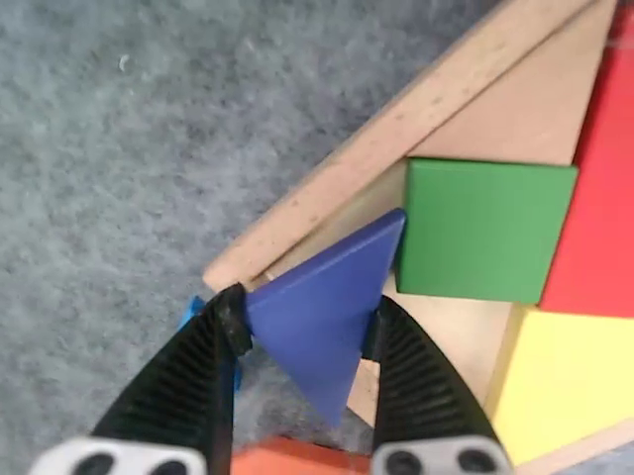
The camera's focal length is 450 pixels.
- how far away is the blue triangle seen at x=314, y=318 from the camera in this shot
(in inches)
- The blue triangle seen at x=314, y=318 sits about 4.5 inches away.
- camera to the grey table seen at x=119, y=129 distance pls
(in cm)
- Roughly 11.3 centimeters from the viewpoint.
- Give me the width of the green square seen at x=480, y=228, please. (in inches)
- 1.4 inches, roughly.
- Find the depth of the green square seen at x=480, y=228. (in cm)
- It's roughly 10.9 centimeters from the lens.
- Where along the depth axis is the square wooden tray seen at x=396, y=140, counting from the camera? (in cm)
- It's roughly 10.1 centimeters from the lens.
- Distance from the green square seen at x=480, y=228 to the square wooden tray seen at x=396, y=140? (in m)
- Roughly 0.030 meters in a straight line.
